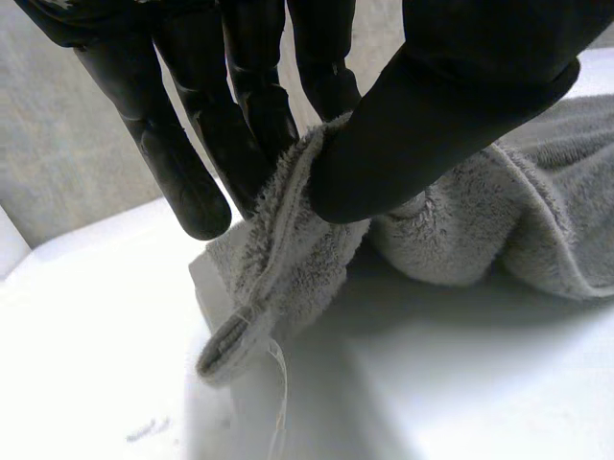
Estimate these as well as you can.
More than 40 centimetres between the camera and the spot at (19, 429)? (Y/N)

N

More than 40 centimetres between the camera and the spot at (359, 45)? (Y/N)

Y

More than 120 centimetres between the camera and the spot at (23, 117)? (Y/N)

N

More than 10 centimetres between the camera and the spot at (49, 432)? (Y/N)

Y

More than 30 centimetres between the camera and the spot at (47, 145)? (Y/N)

Y

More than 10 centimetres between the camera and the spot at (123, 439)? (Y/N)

Y

